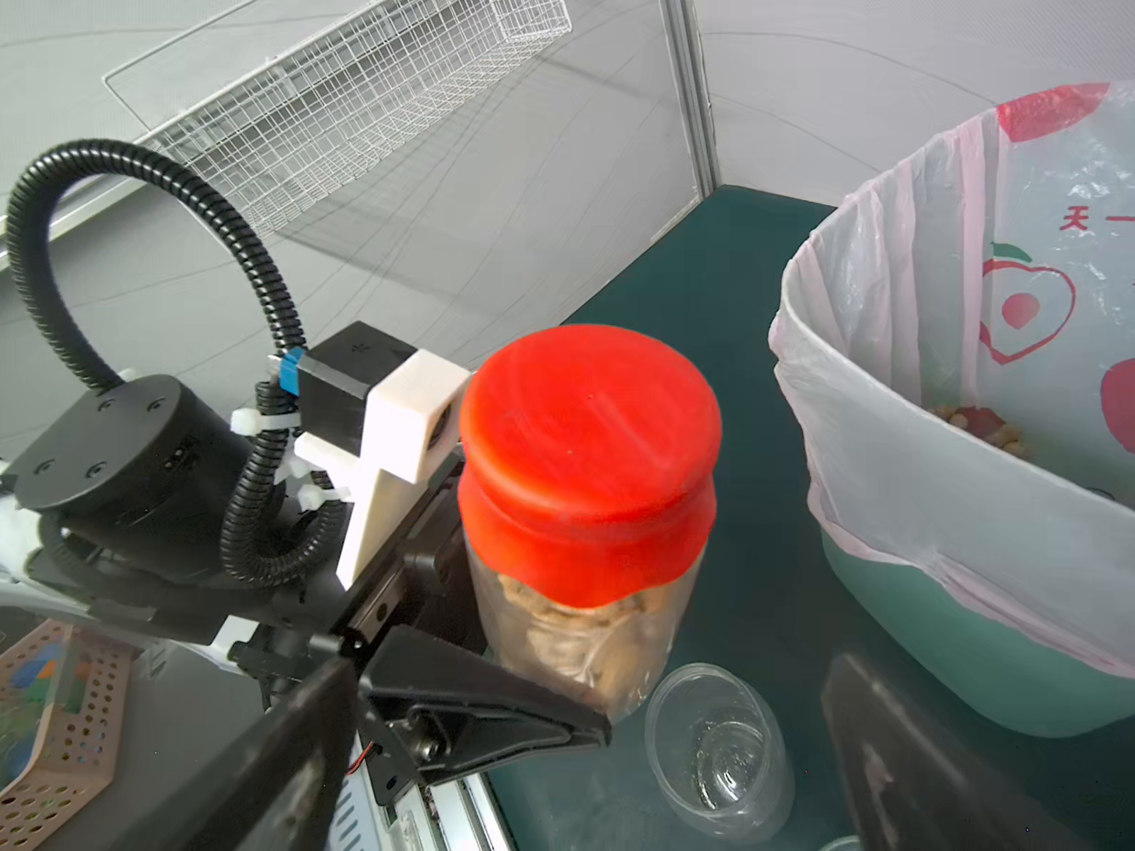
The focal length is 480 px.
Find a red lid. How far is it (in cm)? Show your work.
Pixel: (591, 418)
Opposite edges: (467, 460), (711, 473)
Size in the image = √((711 - 467)² + (473 - 460)²) = 244 px
Real size ≈ 5.0 cm
Depth = focal length · real size / size in the image = 480 · 5.0 / 244 = 9.8 cm
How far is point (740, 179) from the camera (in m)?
0.797
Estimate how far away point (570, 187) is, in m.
0.714
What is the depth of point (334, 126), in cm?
51.4
